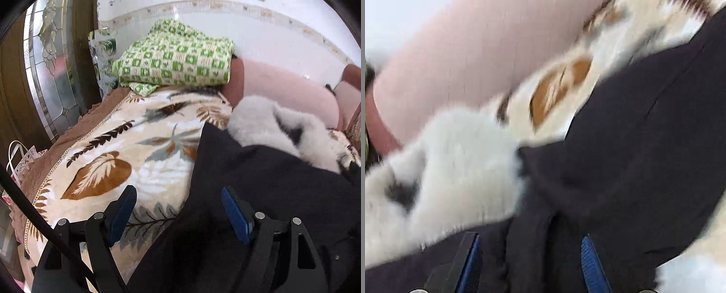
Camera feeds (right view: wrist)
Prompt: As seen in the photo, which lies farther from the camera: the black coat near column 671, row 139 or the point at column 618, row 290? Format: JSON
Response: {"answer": "black coat near column 671, row 139"}

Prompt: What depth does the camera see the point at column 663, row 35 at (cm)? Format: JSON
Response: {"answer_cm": 40.1}

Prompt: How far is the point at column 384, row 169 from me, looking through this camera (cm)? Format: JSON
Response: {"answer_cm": 45.6}

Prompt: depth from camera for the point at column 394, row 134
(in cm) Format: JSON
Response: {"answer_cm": 63.9}

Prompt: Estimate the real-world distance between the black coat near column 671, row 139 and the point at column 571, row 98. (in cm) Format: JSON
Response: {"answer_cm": 23.9}

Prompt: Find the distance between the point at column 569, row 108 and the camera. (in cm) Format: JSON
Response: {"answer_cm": 41.5}

